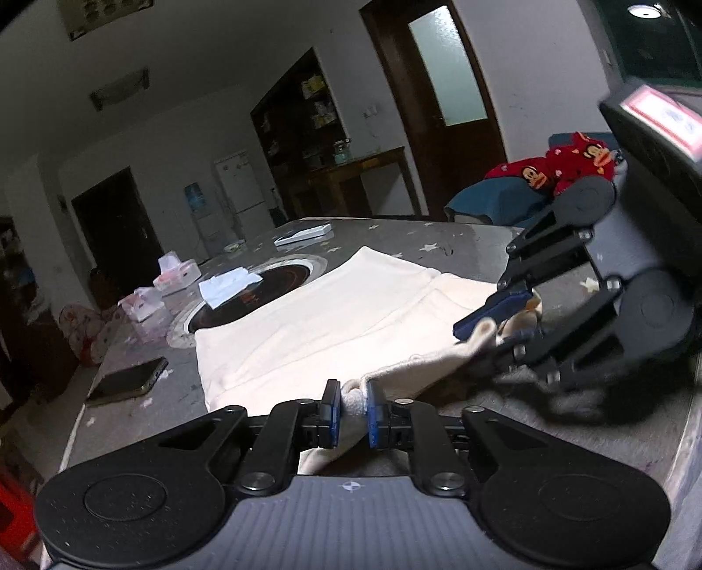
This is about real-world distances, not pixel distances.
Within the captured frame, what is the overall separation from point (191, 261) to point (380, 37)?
7.705 ft

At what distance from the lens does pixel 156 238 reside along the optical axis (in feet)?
13.224

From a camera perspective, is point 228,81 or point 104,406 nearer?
point 104,406

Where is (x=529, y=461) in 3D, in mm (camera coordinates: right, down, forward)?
(41, 35, 61)

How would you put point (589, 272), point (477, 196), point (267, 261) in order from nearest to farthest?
point (589, 272), point (267, 261), point (477, 196)

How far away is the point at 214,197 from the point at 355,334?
4.800 metres

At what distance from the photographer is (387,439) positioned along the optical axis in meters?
0.101

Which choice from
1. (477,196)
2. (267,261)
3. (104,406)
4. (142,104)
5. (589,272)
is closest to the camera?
(589,272)

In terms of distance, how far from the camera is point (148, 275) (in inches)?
158.45

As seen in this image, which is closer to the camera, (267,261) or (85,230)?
(267,261)

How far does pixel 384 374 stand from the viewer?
160 mm

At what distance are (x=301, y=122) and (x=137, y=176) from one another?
2.489 m

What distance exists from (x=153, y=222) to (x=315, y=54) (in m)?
3.175

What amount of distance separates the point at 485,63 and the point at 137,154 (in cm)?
451.7

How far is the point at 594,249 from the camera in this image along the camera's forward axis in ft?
0.452

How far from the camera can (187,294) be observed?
72.1 centimetres

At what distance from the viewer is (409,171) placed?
2505 millimetres

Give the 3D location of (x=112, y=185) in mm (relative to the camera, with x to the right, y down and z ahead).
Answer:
(-3448, -1773, 3488)

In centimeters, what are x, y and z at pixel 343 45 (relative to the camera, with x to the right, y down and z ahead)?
(-8.2, -230.8, 217.4)

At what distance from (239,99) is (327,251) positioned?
4.992 meters

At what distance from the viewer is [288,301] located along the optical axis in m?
0.424

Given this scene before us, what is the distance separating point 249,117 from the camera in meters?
4.266

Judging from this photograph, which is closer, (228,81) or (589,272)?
(589,272)
